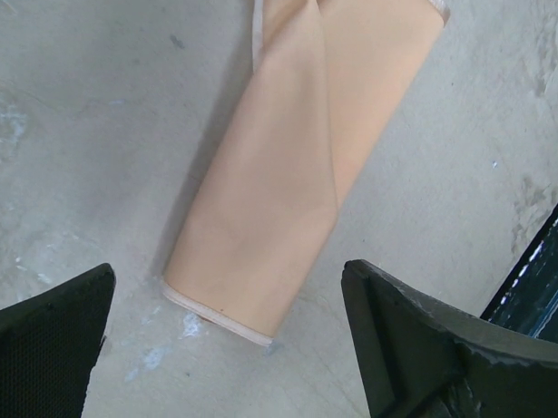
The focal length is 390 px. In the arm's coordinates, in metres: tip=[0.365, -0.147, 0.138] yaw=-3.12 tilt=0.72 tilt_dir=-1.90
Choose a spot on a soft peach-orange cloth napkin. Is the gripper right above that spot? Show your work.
Soft peach-orange cloth napkin: at (346, 34)
Spot straight below the gripper: (192, 215)
Gap right in the picture ≈ 0.094 m
Gap up in the picture ≈ 0.113 m
Picture right, in the arm's axes = (cos(yaw), sin(yaw)) = (cos(-3.12), sin(-3.12)) = (-1.000, -0.022)
Picture up, in the arm's axes = (-sin(yaw), cos(yaw)) = (0.022, -1.000)
Move = gap right × picture right + gap up × picture up = 0.094 × (-1.000, -0.022) + 0.113 × (0.022, -1.000) = (-0.092, -0.115) m
New position = tip + move = (0.365, -0.147) + (-0.092, -0.115) = (0.273, -0.262) m
Length of the move = √((-0.092)² + (-0.115)²) = 0.147 m
Lined up (within 0.02 m)? 0.147 ≥ 0.02, so no
